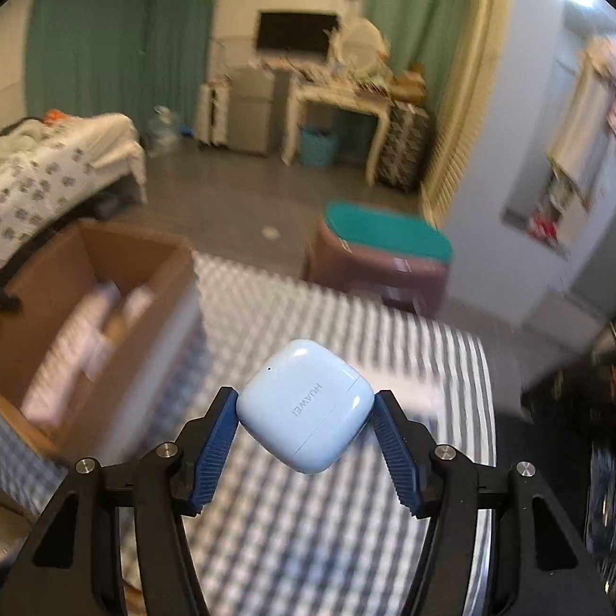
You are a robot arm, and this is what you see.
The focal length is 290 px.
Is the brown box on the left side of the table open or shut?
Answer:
The brown box is open.
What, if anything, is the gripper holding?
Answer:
The gripper is holding a pale blue case with the word HUAWEI on it.
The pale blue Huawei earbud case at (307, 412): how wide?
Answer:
4.6cm.
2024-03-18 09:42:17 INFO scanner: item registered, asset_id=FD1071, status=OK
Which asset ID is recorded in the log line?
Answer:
FD1071
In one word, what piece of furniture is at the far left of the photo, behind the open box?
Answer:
Bed
